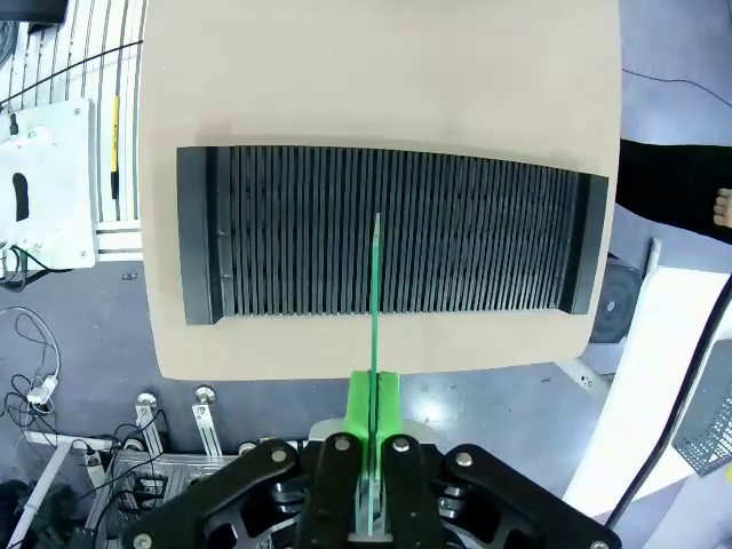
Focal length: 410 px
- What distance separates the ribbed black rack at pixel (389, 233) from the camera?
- About 0.429 m.
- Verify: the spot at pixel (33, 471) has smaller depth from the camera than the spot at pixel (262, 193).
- No.
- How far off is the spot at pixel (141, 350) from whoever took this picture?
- About 1.331 m.
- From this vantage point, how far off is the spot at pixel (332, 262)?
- About 0.427 m.
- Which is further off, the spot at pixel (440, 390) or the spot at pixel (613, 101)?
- The spot at pixel (440, 390).
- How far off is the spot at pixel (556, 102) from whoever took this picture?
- About 0.432 m.
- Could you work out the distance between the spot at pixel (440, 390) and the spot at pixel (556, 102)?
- About 1.350 m.
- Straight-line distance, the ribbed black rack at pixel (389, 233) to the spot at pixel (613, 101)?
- About 0.368 m.
